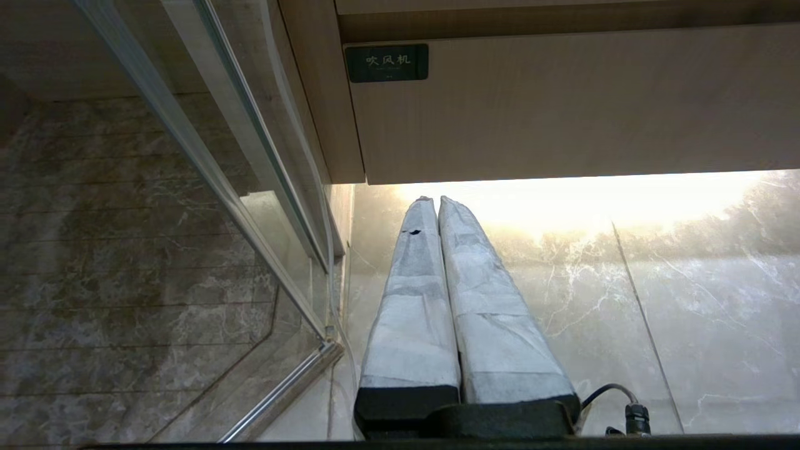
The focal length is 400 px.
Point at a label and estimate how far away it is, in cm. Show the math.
Position in the image: (388, 62)
Edges: (346, 64), (428, 62)
Apparent size = √((428 - 346)² + (64 - 62)²) = 82 px
Real size ≈ 9.4 cm
Distance = focal length × real size / apparent size = 400 × 9.4 / 82 = 45.9 cm
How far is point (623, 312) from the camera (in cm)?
67.4
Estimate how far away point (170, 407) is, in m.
0.61
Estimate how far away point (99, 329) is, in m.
0.68
